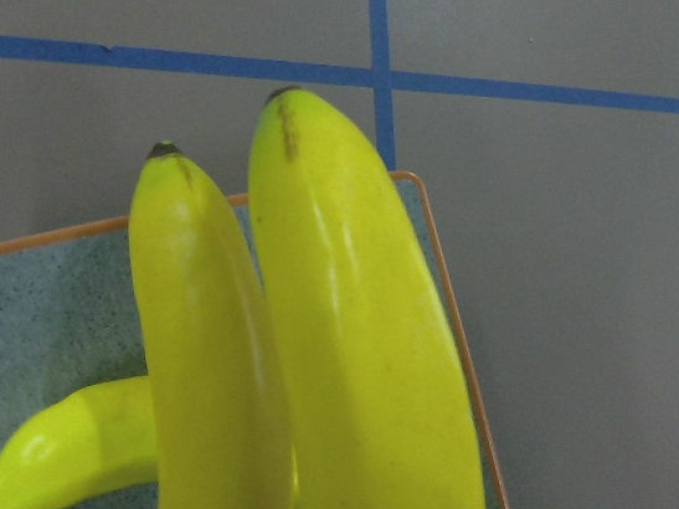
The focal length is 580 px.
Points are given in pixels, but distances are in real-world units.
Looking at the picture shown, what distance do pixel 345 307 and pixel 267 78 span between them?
19.7cm

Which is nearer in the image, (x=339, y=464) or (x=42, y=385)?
(x=339, y=464)

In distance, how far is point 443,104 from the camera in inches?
12.40

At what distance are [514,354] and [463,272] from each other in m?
0.053

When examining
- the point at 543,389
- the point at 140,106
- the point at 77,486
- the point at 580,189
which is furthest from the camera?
the point at 580,189

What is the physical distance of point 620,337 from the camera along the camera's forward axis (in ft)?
1.097

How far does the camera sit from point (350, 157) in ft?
0.442

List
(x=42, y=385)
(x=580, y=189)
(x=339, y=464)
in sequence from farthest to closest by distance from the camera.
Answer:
(x=580, y=189) > (x=42, y=385) > (x=339, y=464)

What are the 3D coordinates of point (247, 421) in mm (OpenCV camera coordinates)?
(-22, 41, 141)

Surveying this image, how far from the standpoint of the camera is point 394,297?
0.120m

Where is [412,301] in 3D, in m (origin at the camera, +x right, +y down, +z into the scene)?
(0.015, 0.010, 0.122)

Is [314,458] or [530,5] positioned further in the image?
[530,5]

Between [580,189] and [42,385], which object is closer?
[42,385]

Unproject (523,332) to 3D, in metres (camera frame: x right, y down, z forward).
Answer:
(0.101, 0.043, 0.315)

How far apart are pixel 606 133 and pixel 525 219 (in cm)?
8.2

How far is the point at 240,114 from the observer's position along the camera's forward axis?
27.9 centimetres

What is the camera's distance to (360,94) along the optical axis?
0.985 ft

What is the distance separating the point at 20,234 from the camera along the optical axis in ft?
0.803

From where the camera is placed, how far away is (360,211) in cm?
12.7

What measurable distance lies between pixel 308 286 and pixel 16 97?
0.652 feet

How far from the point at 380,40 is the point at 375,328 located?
23.1cm

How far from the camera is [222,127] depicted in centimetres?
27.6

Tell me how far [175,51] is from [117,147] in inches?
2.13
